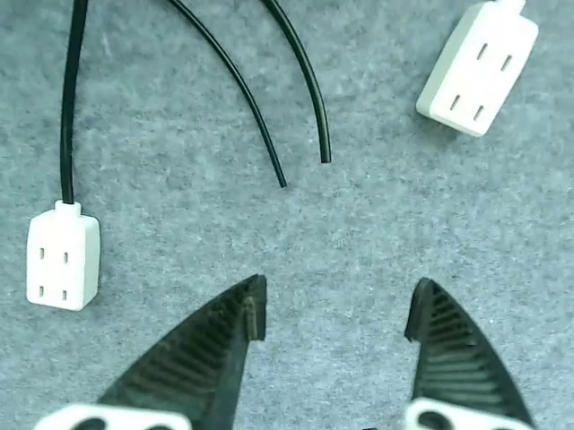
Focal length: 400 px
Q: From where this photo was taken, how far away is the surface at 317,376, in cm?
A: 25.3 cm.
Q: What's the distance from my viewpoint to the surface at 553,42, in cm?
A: The surface at 553,42 sits about 18.3 cm away.
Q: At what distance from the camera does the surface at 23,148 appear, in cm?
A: The depth is 20.3 cm.
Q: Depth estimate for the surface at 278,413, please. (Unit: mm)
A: It's roughly 263 mm from the lens.
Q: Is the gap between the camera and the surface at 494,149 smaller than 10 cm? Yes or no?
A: no
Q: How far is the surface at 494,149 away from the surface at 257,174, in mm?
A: Estimated: 118 mm.
